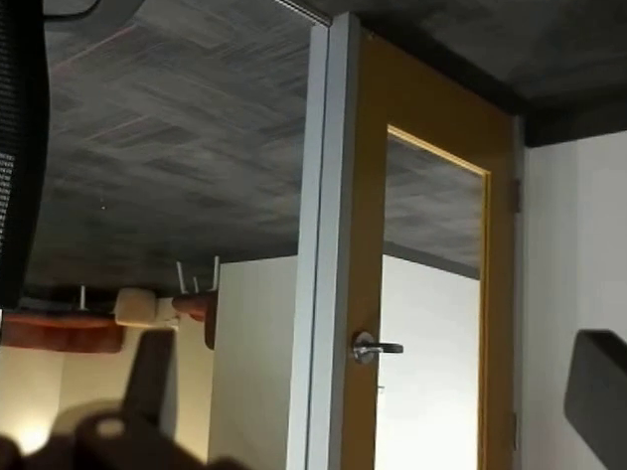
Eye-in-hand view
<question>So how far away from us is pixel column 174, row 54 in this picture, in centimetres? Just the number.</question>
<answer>240.9</answer>
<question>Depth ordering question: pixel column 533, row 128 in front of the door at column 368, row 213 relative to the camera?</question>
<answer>no</answer>
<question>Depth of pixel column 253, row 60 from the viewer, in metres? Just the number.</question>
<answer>2.437</answer>
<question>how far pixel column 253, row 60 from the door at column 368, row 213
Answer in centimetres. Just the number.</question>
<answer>69.1</answer>
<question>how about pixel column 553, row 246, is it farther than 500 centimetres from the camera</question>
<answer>no</answer>
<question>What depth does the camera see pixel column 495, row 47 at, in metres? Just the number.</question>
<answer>2.321</answer>
